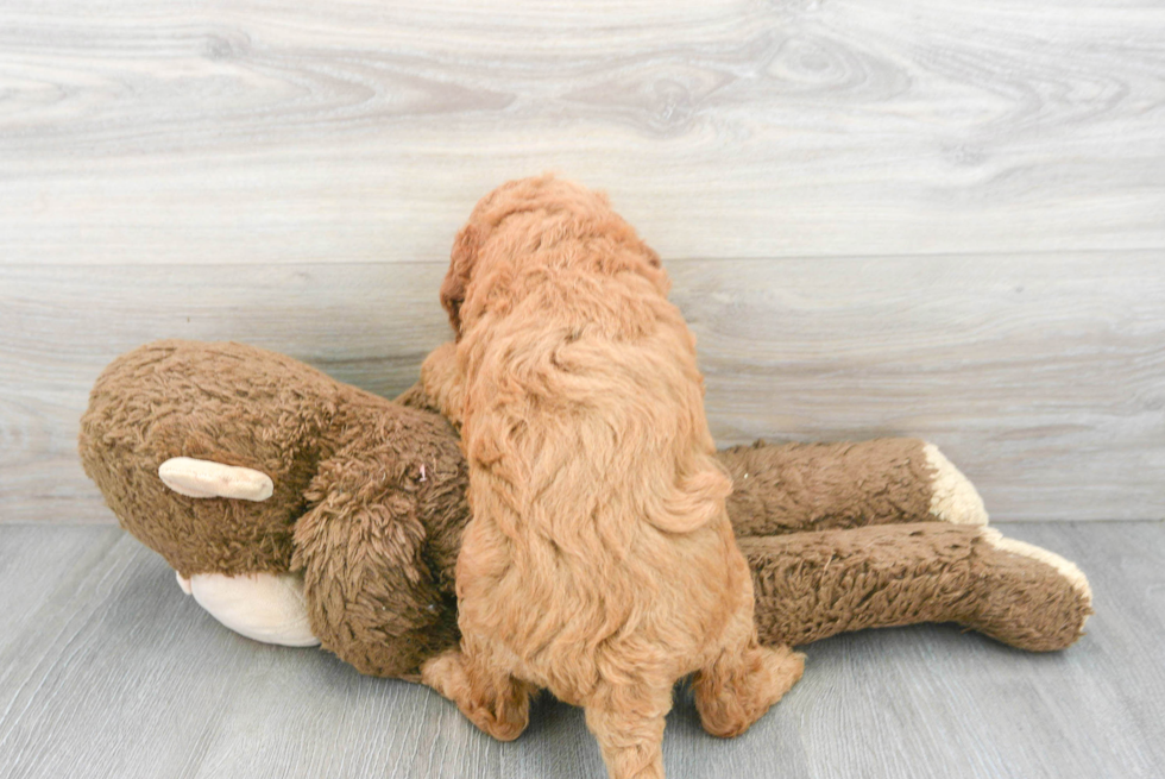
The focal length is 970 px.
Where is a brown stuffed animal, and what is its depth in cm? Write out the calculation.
Position in the image: (394, 519)
Edges: (87, 469), (1085, 583)
Span in the image = sqrt((1085 - 87)^2 + (583 - 469)^2) = 1004 px
Actual span: about 62.0 cm
Depth = focal length * actual span / span in the image = 970 * 62.0 / 1004 = 59.9 cm
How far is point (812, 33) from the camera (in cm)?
61.6
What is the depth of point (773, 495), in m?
0.666
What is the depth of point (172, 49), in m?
0.626
